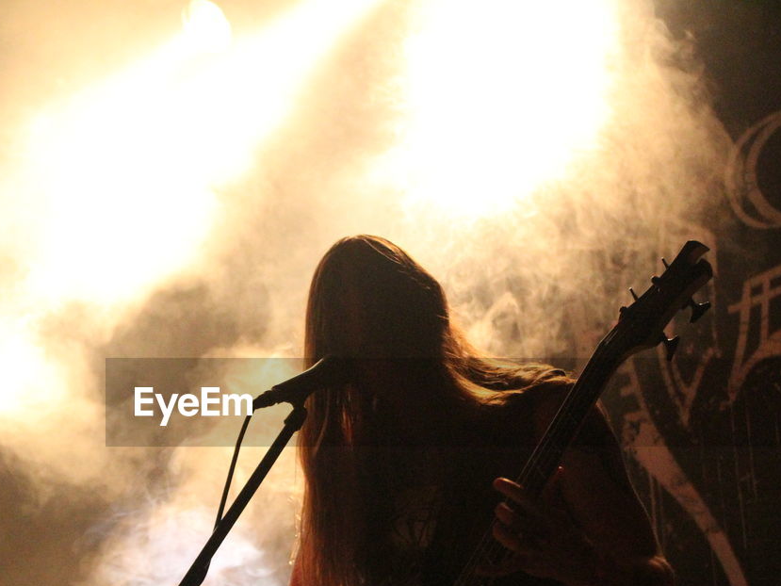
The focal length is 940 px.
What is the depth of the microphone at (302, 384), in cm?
161.0
